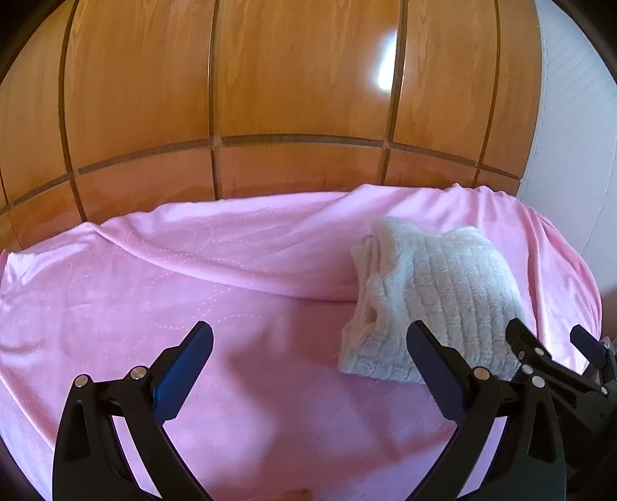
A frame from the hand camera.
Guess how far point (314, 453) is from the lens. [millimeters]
154 mm
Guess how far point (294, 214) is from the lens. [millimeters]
442 mm
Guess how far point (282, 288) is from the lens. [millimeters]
294 mm
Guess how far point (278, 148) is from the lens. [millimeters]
440 mm
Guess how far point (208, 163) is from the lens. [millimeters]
424 mm
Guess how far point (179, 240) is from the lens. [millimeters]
362 mm
